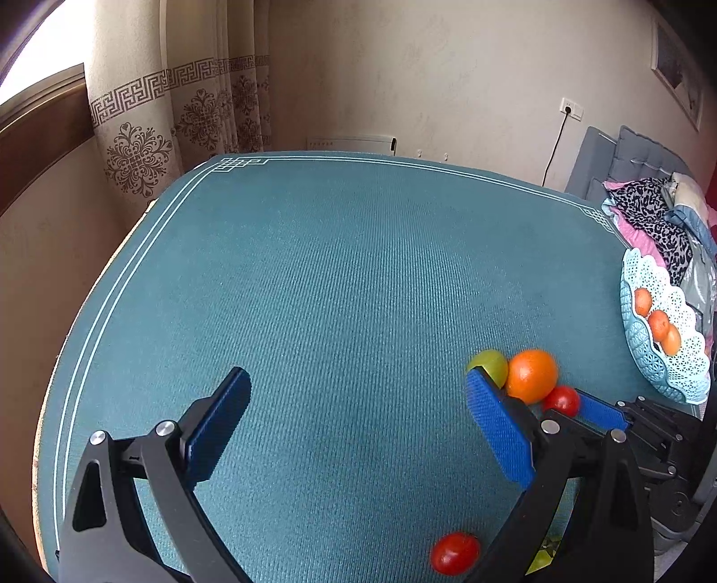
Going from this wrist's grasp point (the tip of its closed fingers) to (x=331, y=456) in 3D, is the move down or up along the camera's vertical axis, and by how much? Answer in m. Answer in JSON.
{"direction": "down", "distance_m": 0.055}

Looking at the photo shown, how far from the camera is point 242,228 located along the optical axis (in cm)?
24.6

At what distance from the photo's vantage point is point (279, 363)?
16.8cm

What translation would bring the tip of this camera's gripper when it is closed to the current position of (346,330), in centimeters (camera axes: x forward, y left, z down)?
(5.7, 0.6, -1.1)

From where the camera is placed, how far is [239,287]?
20.1cm

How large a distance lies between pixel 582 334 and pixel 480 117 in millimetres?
1291

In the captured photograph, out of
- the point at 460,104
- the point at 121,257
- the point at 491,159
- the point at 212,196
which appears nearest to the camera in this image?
the point at 121,257

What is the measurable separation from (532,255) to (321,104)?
3.863 feet

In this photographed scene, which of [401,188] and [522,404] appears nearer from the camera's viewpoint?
[522,404]

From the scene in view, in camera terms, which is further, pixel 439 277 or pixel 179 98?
pixel 179 98

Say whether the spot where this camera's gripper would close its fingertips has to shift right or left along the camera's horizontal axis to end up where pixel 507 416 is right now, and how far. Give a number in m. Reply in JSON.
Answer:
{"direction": "right", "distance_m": 0.049}

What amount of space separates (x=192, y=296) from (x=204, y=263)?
3.6 centimetres

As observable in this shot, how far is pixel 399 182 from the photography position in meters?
0.33

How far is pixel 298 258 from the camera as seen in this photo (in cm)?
22.6

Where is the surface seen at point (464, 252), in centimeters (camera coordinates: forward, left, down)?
(25.2, -10.6, -4.1)

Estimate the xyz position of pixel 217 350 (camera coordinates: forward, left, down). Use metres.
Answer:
(0.168, 0.093, 0.037)

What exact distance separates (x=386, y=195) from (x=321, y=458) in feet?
0.90

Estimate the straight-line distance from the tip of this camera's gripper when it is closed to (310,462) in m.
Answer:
0.06

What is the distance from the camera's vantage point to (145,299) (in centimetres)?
18.5

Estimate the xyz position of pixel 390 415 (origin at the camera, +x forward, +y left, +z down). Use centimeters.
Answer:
(15.3, -2.1, 7.2)

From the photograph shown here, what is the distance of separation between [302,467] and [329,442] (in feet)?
0.07

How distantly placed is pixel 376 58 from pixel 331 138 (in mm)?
453

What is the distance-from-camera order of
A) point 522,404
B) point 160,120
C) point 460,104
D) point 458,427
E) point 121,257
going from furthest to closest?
1. point 460,104
2. point 160,120
3. point 121,257
4. point 458,427
5. point 522,404

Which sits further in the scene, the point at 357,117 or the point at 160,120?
the point at 357,117

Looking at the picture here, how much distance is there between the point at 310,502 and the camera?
11.7 centimetres

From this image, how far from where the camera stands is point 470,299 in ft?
0.70

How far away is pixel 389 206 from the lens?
0.29 m
